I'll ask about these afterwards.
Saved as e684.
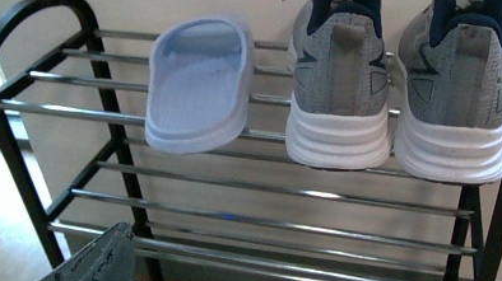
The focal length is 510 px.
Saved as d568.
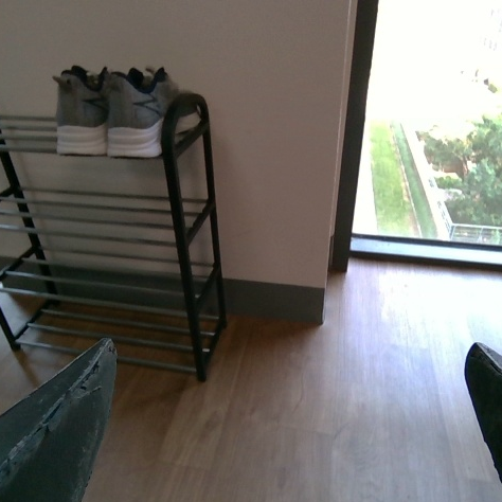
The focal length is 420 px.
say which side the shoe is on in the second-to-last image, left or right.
right
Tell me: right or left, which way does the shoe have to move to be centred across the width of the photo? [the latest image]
right
